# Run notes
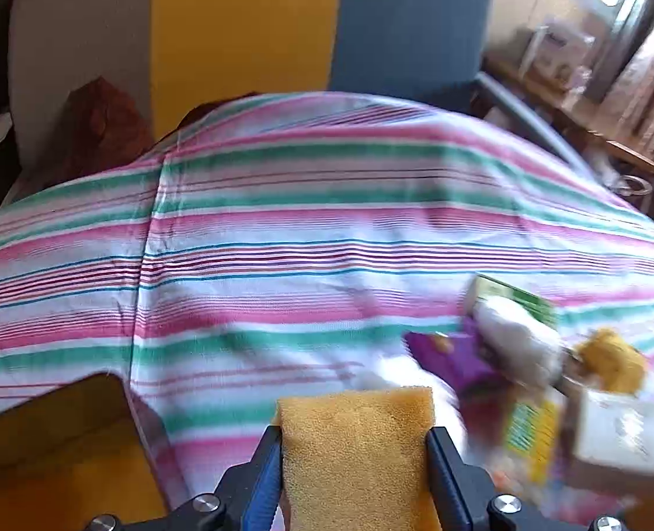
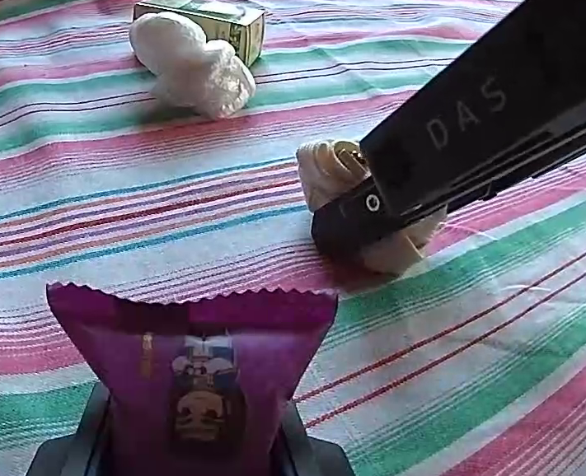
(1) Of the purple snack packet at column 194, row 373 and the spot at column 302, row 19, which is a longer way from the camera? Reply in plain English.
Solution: Ranking the purple snack packet at column 194, row 373 and the spot at column 302, row 19 by depth, the farther comes out as the spot at column 302, row 19.
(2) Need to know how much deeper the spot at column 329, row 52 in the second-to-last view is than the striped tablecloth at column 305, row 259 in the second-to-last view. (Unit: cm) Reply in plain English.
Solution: The spot at column 329, row 52 in the second-to-last view is farther from the camera than the striped tablecloth at column 305, row 259 in the second-to-last view by 42.8 centimeters.
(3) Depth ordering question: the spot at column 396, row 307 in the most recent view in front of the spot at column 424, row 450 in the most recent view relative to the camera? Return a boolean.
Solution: false
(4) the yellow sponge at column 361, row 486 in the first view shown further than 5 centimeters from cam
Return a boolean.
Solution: true
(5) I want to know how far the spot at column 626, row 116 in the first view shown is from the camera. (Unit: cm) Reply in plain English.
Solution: Along the camera's viewing axis, the spot at column 626, row 116 in the first view shown is 101.9 centimeters out.
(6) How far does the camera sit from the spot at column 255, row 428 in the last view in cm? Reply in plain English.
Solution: From where the picture was taken, the spot at column 255, row 428 in the last view is about 8.7 centimeters away.
